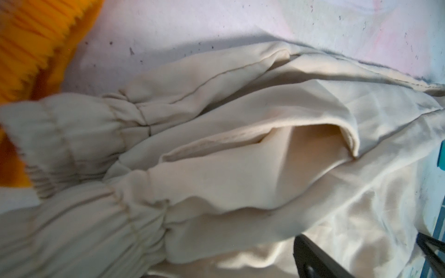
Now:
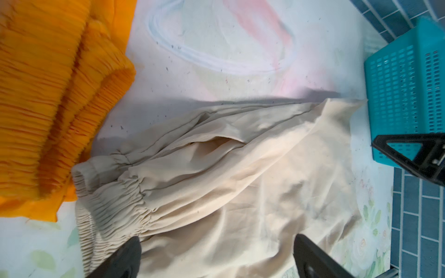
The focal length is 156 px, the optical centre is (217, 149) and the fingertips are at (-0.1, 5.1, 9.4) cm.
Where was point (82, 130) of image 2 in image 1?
[32, 20]
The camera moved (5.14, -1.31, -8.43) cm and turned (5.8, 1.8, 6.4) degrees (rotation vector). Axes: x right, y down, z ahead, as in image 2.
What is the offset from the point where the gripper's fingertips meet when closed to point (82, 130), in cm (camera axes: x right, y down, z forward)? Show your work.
Match in image 1: (32, 20)
Lens distortion: small
Without the rotation = (32, 20) rotated by (-5.8, -1.8, -6.4) degrees = (21, 61)
Parallax in y = 61 - 130 = -69 px
Pixels from centre = 61 - 149 = -88 px
Depth = (focal length * move down - pixels from centre * move ahead) / parallax = (156 * (-1.31) - (-88) * (-8.43)) / (-69) = (-204.36 - 741.84) / (-69) = -946.2 / (-69) = 13.7 cm
Right of the camera = (x - centre x) * depth / focal length = (82 - 217) * 13.7 / 156 = -11.9 cm
Down from the camera = (y - centre y) * depth / focal length = (130 - 149) * 13.7 / 156 = -1.7 cm
From the fingertips = (right, down, depth) - fingertips = (-11.9, -1.7, 13.7) - (-0.1, 5.1, 9.4) = (-11.8, -6.8, 4.3) cm
Between the fingers? no
